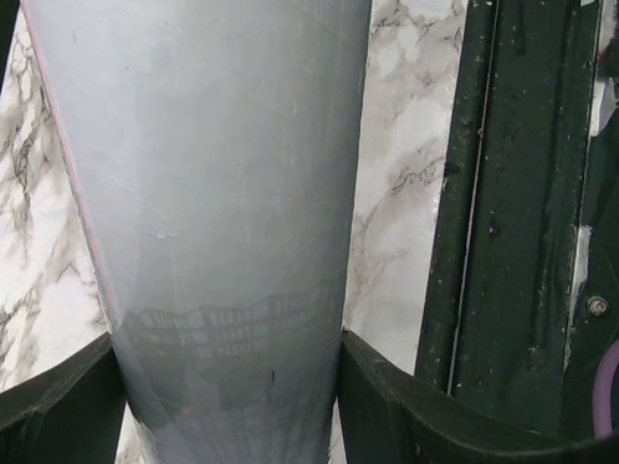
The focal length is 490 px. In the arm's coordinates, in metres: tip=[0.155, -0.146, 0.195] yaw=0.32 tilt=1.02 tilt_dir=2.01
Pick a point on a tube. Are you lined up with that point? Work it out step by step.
Tube: at (205, 95)
Going straight down, the gripper lands at: (233, 343)
Offset right in the image ~ 0.012 m (measured in the arm's xy plane; from this camera angle, the point appears left of the landing spot)
Offset up in the image ~ 0.040 m
Image right, in the arm's axes = (cos(yaw), sin(yaw)) = (cos(0.32), sin(0.32)) = (0.949, 0.315)
Image up, in the arm's axes = (-sin(yaw), cos(yaw)) = (-0.315, 0.949)
Move = offset right * image right + offset up * image up = 0.012 * (0.949, 0.315) + 0.040 * (-0.315, 0.949) = (-0.001, 0.042) m
New position = tip + move = (0.155, -0.146) + (-0.001, 0.042) = (0.154, -0.104) m
Distance to move = sqrt((-0.001)**2 + 0.042**2) = 0.042 m
Lined up (within 0.02 m)? 0.042 >= 0.02, so no
